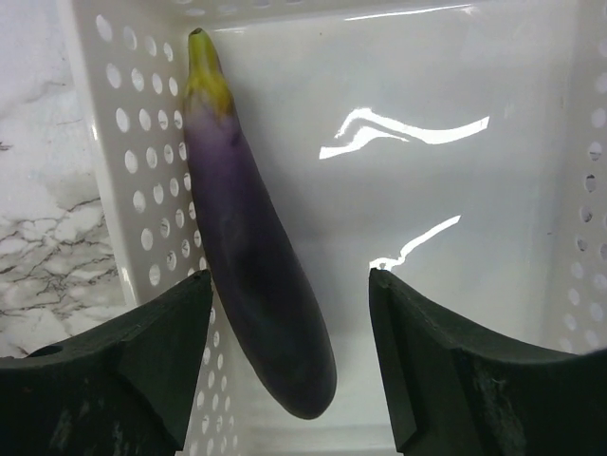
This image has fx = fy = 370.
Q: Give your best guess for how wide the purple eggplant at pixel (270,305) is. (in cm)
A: Maybe 3.8 cm.
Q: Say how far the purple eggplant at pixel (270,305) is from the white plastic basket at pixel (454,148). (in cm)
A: Straight line: 12.5 cm.
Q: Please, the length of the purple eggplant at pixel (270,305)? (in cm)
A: 17.7 cm or so.
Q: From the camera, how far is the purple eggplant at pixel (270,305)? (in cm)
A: 17.6 cm or so.
